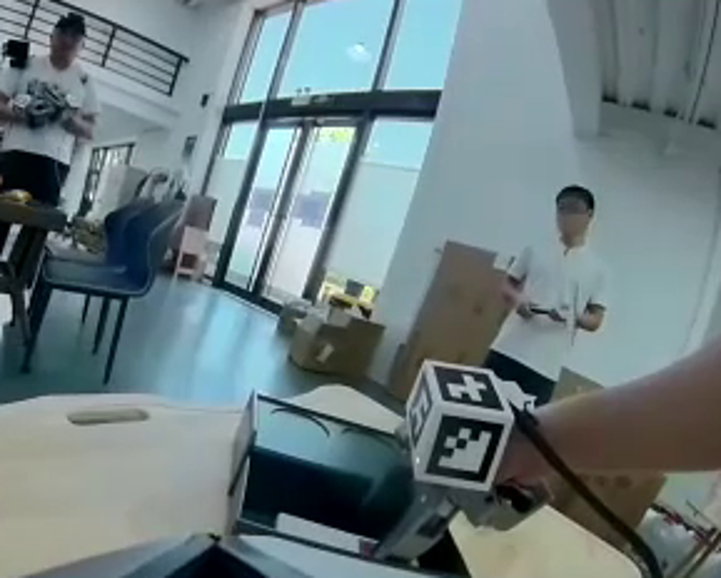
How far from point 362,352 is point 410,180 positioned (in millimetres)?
1765

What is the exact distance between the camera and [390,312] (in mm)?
3251

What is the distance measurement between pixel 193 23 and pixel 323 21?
95.16 inches

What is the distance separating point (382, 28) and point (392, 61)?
0.512 metres

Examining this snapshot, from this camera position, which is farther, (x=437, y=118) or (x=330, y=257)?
(x=330, y=257)

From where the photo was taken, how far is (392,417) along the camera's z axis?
2.892 feet

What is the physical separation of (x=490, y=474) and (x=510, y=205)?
2.972 meters

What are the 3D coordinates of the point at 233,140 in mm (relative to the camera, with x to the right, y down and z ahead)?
(-1652, -2148, 5060)

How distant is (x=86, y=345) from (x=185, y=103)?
16.718ft

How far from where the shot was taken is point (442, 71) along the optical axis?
3.701 meters

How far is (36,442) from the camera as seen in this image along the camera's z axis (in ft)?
0.897

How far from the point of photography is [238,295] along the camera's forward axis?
14.983 ft

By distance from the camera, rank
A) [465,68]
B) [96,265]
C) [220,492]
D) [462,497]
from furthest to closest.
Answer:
[465,68]
[96,265]
[220,492]
[462,497]

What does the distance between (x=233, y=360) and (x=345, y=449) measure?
196.1 cm

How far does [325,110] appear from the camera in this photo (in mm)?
4236

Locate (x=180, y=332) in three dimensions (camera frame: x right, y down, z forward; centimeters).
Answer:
(-119.0, 27.9, 233.6)

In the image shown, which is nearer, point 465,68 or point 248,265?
point 465,68

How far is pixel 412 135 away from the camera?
12.615ft

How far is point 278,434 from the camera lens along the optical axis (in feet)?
1.342

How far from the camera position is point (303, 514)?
1.253 ft

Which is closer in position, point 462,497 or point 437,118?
point 462,497

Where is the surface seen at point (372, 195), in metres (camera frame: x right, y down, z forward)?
(0.144, -0.934, 3.957)

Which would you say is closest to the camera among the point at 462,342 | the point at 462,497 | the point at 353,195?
the point at 462,497
